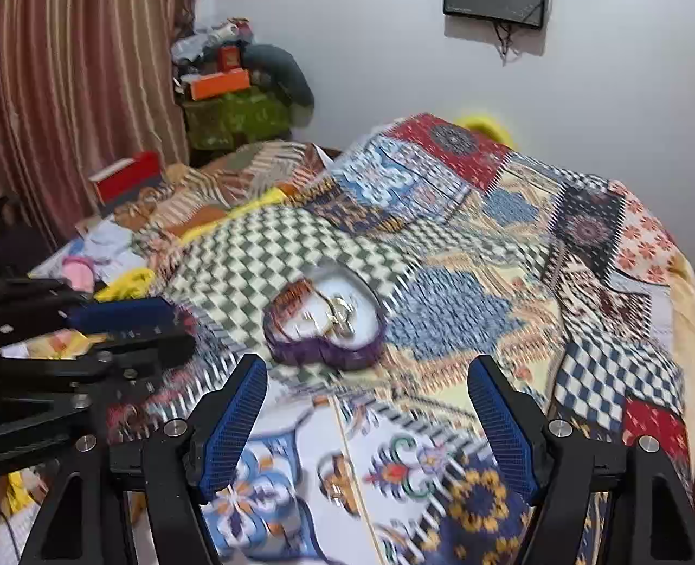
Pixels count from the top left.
depth of the point at column 325, row 469 ... 17.9 centimetres
camera-to-point at column 104, row 228 distance ... 73.1 centimetres
closer: the point at column 499, row 231 or the point at column 343, row 14 ... the point at column 499, row 231
